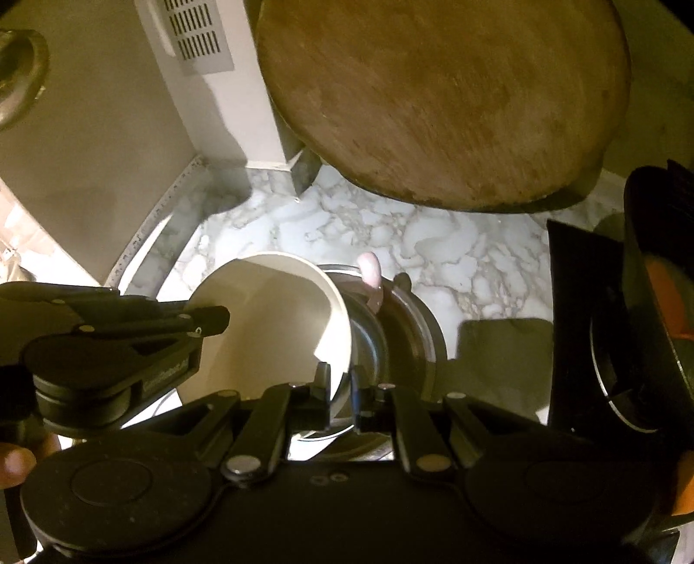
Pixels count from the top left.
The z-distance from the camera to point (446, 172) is 34 cm.
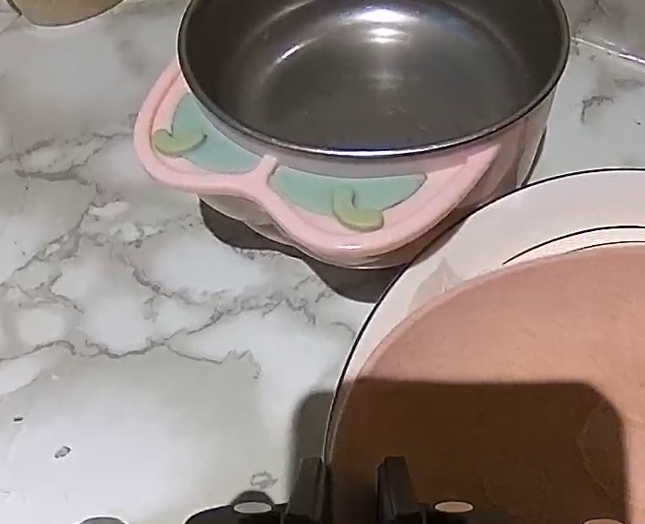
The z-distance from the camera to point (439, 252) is 20 cm.
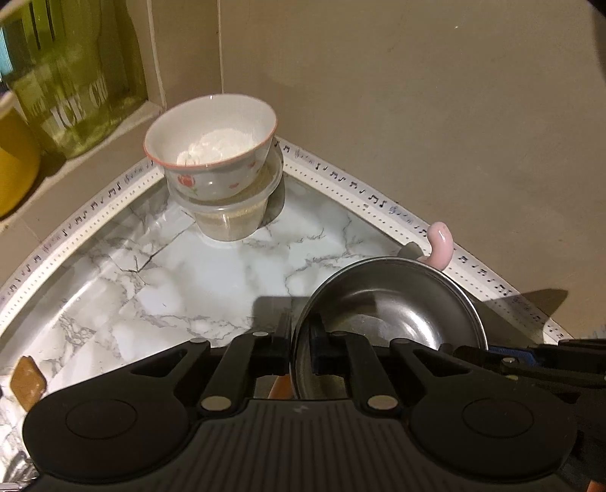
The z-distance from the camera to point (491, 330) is 24 cm.
